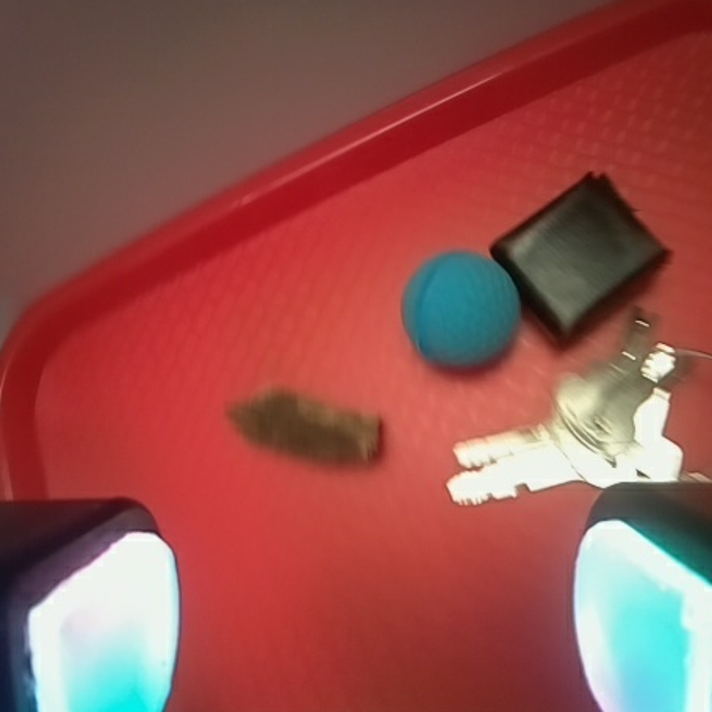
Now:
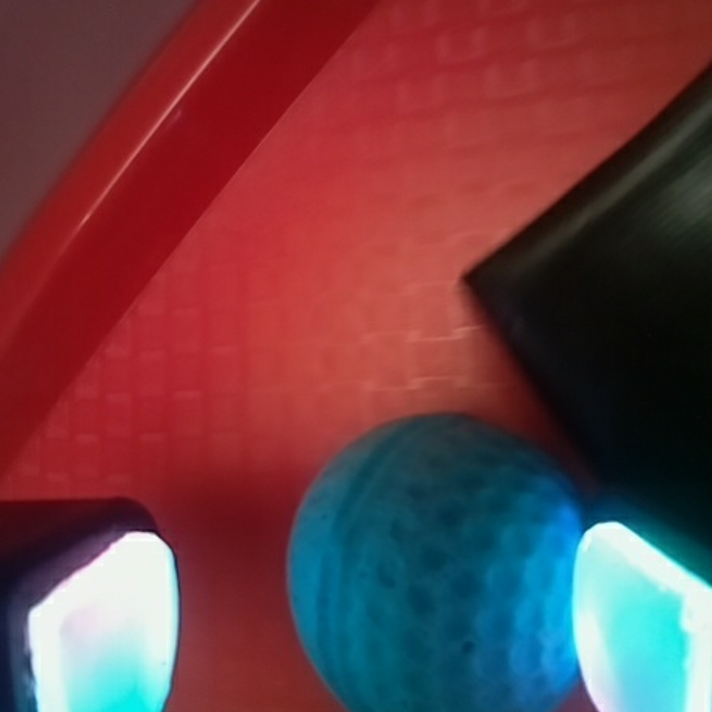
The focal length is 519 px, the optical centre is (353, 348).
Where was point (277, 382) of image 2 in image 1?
[407, 241]
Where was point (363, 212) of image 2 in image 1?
[472, 188]
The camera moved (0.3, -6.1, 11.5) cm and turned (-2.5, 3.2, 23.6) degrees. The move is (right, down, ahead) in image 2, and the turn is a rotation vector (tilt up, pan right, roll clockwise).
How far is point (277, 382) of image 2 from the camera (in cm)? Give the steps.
In image 1: (407, 241)
Lens distortion: small
With the camera's turn undone = (407, 241) rotated by (2.5, -3.2, -23.6) degrees = (327, 211)
Shift in y = 211 - 382 = -171 px
Pixels from centre = 211 - 348 = -137 px
Depth = (focal length · move down - pixels from centre · move ahead) / shift = (519 · (-6.1) - (-137) · 11.5) / (-171) = (-3165.9 - (-1575.5)) / (-171) = -1590.4 / (-171) = 9.3 cm
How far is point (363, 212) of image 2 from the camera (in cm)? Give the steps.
In image 1: (472, 188)
Lens distortion: small
With the camera's turn undone = (472, 188) rotated by (2.5, -3.2, -23.6) degrees = (365, 136)
Shift in y = 136 - 212 = -76 px
Pixels from centre = 136 - 348 = -212 px
Depth = (focal length · move down - pixels from centre · move ahead) / shift = (519 · (-6.1) - (-212) · 11.5) / (-76) = (-3165.9 - (-2438)) / (-76) = -727.9 / (-76) = 9.6 cm
